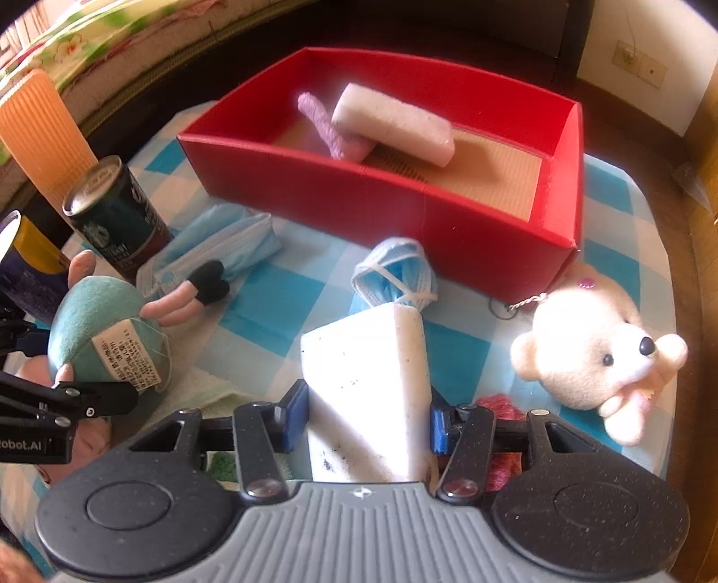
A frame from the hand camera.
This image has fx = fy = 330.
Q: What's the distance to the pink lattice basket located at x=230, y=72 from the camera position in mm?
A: The camera can't see the pink lattice basket from here.
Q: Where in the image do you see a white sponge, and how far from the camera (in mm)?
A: x=366, y=385, 116 millimetres
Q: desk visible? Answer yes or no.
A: Yes
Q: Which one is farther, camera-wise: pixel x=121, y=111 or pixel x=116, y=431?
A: Pixel x=121, y=111
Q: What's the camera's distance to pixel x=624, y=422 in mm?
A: 129 millimetres
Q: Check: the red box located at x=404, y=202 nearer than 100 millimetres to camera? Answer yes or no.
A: No
